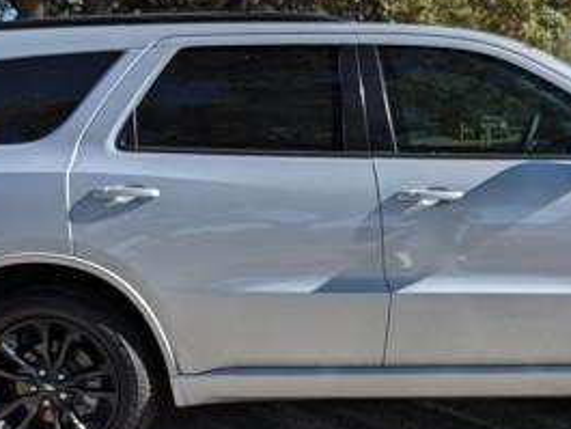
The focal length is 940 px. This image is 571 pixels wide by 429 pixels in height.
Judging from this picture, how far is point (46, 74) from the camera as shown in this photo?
4088mm

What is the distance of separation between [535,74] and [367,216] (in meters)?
0.90

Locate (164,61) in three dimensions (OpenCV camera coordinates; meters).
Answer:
(-0.48, -0.61, 4.02)

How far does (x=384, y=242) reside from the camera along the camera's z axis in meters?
3.70

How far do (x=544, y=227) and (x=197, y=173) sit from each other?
1383 mm

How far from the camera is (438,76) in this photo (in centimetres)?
389

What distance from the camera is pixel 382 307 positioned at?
371cm

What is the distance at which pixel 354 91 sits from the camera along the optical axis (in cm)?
387

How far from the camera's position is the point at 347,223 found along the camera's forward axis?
3.72 m

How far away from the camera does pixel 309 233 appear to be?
3739 mm

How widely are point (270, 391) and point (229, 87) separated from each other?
1250 mm

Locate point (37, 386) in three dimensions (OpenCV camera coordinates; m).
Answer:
(-1.01, 0.72, 4.00)

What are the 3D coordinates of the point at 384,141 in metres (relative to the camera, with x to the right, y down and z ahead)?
(0.40, -0.29, 3.79)

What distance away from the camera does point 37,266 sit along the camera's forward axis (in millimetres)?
3967

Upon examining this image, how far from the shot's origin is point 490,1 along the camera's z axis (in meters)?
15.0

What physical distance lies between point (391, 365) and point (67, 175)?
1.48 m
